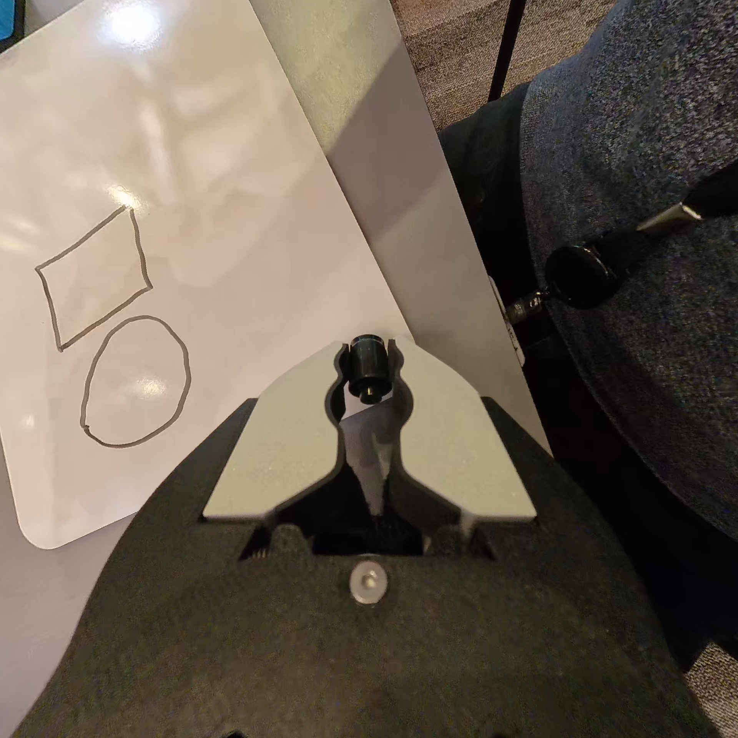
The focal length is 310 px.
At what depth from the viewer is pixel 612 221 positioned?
0.424 feet

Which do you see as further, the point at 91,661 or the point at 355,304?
the point at 355,304

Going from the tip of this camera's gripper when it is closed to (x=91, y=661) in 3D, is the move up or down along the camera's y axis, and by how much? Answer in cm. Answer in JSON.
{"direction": "down", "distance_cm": 5.2}

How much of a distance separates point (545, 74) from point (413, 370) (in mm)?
276

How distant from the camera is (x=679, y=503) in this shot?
0.18 m

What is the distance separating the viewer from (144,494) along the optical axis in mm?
157

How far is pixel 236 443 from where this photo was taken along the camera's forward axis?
0.08 metres

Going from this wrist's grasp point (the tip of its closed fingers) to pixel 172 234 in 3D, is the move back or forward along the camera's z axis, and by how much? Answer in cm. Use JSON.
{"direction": "forward", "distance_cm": 3.1}

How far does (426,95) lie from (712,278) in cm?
127.2

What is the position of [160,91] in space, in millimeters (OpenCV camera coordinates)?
(-126, -168, 187)

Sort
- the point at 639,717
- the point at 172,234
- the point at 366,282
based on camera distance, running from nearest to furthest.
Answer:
the point at 639,717
the point at 366,282
the point at 172,234

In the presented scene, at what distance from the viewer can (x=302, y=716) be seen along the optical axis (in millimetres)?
37

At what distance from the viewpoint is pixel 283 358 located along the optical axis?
15.5 cm

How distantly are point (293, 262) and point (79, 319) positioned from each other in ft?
0.42

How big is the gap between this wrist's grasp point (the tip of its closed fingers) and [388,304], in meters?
0.02

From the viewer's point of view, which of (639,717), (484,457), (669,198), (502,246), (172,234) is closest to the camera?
(639,717)

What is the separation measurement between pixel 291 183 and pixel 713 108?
0.537 feet

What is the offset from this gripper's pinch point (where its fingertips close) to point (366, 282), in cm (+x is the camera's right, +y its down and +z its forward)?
(-0.2, -3.3, 1.1)

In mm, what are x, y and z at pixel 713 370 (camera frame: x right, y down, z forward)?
(120, 0, 108)

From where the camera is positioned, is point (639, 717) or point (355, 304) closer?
point (639, 717)

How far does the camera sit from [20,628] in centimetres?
15.9

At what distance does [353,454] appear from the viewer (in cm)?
14.5

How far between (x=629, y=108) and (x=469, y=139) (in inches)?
6.44

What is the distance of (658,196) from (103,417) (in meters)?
0.27

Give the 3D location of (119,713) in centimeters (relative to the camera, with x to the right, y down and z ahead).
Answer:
(-3.0, 4.1, 3.7)

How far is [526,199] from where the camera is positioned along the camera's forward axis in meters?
0.20

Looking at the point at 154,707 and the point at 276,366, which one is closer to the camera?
the point at 154,707
